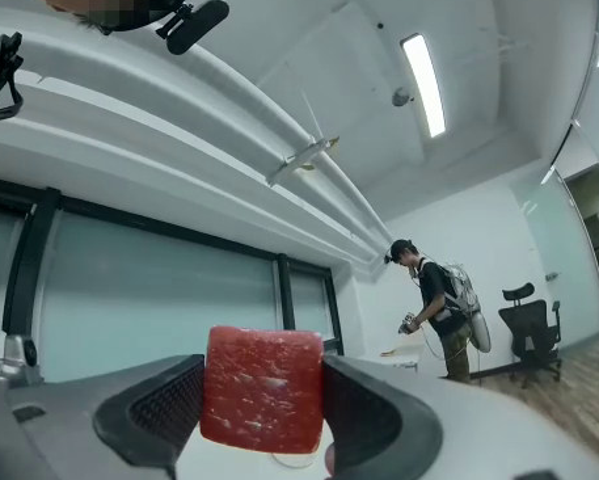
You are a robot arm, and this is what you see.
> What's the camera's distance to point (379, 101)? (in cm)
211.6cm
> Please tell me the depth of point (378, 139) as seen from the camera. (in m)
2.635m
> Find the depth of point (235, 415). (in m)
0.070m
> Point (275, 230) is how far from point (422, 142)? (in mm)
2817mm
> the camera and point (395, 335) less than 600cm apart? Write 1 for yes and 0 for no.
1
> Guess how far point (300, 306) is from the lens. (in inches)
73.8in
